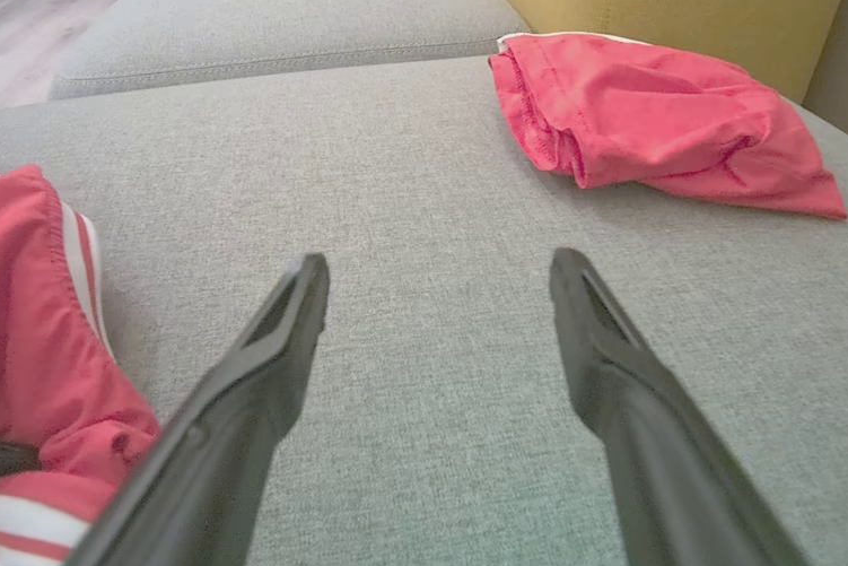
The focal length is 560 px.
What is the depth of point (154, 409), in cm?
18.6
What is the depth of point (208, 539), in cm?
6.2
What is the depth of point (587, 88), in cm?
28.6
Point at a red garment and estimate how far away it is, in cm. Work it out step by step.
Position in the image: (628, 110)
Opposite edges: (499, 100), (811, 138)
Size in the image = √((811 − 499)² + (138 − 100)²) = 314 px
Physical size ≈ 15.7 cm
Depth = focal length × physical size / size in the image = 560 × 15.7 / 314 = 28.0 cm
